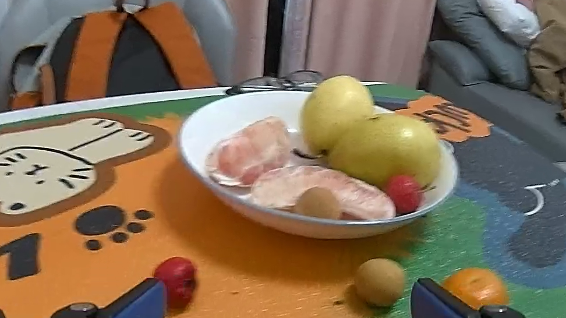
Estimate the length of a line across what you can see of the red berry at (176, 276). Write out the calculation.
Physical size ≈ 2.4 cm
Endpoints: (168, 259), (189, 302)
Size in pixels = √((189 − 168)² + (302 − 259)²) = 48 px
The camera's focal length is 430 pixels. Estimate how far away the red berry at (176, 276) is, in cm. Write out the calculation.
Distance = focal length × physical size ÷ size in pixels = 430 × 2.4 ÷ 48 = 21.5 cm
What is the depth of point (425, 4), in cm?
191.0
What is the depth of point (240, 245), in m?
0.26
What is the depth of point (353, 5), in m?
1.71
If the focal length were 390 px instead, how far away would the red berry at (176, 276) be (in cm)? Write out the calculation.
Distance = focal length × physical size ÷ size in pixels = 390 × 2.4 ÷ 48 = 19.5 cm
